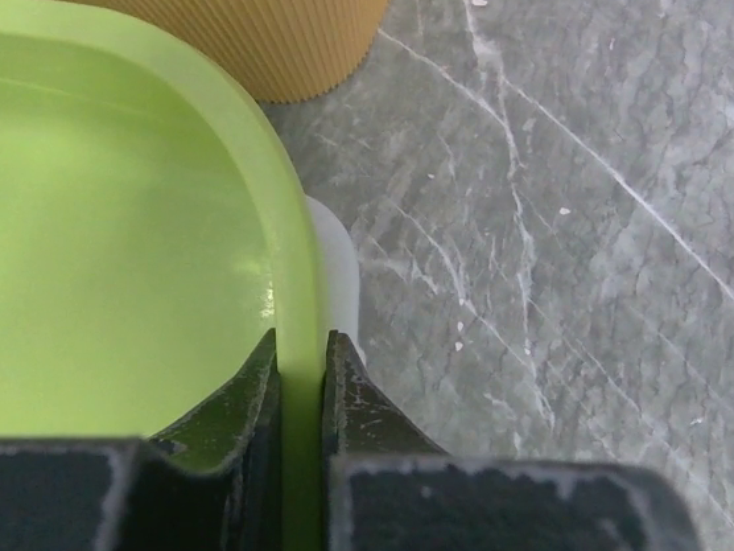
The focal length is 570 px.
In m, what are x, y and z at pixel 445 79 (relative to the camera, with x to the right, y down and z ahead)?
(0.046, -0.116, 0.341)

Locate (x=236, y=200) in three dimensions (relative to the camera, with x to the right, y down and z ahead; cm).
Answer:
(-4.0, -2.3, 17.1)

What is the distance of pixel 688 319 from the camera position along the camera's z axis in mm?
298

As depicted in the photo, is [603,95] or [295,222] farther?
[603,95]

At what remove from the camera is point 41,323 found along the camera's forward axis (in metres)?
0.173

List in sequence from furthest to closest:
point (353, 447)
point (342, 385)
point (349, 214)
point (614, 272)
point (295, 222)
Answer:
1. point (349, 214)
2. point (614, 272)
3. point (295, 222)
4. point (342, 385)
5. point (353, 447)

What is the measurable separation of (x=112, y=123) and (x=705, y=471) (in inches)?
11.87

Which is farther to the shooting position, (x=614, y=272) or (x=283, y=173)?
(x=614, y=272)

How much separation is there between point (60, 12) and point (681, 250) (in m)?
0.298

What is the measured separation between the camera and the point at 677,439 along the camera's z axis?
0.287m

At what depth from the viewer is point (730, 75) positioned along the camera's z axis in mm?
320

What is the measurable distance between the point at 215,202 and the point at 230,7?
0.128 metres

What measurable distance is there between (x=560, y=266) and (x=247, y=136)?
0.226 meters

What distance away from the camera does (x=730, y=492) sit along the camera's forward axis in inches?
11.00

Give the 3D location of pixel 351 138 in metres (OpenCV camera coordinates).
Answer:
(-0.010, -0.082, 0.342)

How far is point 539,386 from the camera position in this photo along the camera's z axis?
30.0cm

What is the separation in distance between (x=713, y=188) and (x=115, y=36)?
11.84 inches

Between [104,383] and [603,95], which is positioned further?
[603,95]

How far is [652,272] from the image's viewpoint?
304 mm

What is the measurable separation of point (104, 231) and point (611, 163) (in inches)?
10.40

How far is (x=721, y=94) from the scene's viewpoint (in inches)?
12.54

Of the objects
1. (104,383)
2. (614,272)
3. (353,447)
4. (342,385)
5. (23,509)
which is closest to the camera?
(23,509)

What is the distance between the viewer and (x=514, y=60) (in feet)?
1.109
